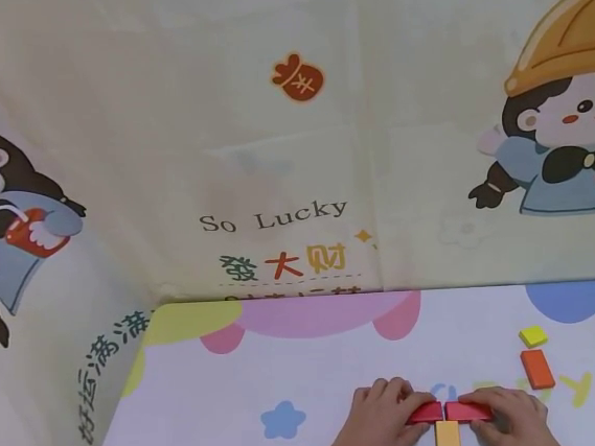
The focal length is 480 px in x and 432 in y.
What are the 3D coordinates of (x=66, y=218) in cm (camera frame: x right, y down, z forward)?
(-32.9, -0.5, 76.6)

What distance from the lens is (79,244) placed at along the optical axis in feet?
2.610

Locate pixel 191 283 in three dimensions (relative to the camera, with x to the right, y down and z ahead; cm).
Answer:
(-17.4, 11.4, 84.3)

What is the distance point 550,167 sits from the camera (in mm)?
608

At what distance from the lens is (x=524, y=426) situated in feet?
1.679

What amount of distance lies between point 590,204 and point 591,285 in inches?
7.04

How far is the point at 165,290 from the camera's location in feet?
2.877

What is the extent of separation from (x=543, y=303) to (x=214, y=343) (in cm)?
52.2

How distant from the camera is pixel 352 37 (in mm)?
538

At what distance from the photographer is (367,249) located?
0.751 meters

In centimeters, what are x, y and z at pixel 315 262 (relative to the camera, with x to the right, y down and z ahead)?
(2.9, 7.0, 77.4)

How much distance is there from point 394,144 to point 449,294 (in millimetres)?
309

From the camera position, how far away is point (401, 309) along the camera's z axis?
0.760m

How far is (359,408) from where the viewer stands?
0.604 m

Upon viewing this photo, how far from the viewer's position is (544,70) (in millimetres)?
529
